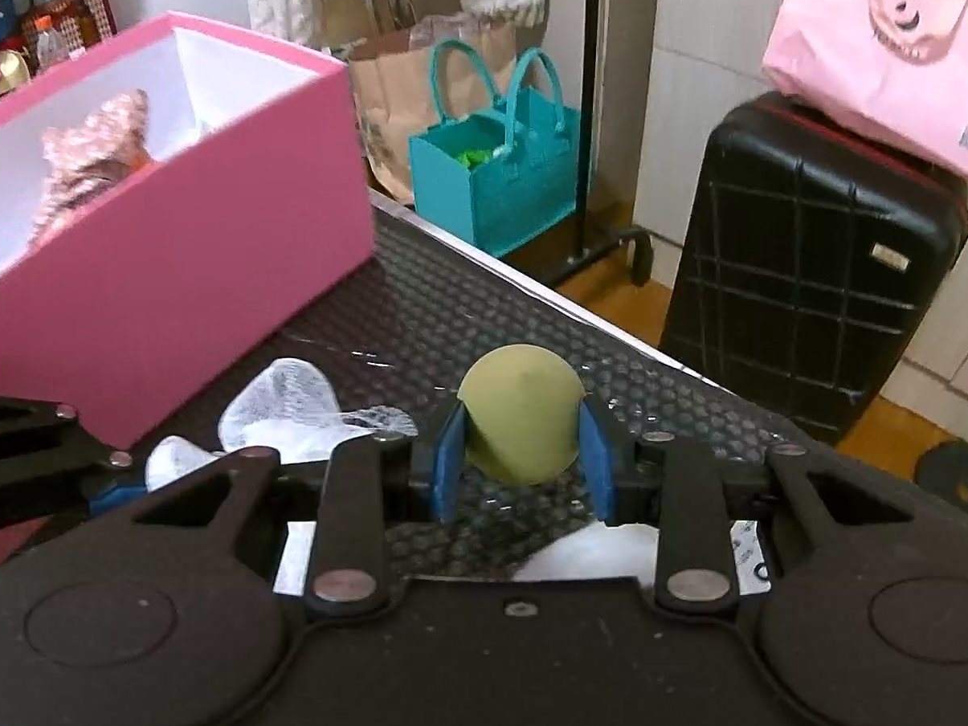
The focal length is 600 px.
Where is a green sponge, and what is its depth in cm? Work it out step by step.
Position in the image: (521, 393)
Endpoints: (520, 344), (520, 484)
Apparent size = 484 - 344 = 140 px
Real size ≈ 3.2 cm
Distance from the camera = focal length · real size / apparent size = 600 · 3.2 / 140 = 13.7 cm
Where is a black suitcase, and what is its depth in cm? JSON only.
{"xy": [820, 241], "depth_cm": 66.5}
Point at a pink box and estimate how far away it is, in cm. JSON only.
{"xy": [249, 212], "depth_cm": 23.2}
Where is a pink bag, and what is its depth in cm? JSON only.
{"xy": [900, 34], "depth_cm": 55.4}
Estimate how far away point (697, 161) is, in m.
1.00
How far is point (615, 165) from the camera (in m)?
1.14
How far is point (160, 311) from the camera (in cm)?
21.2
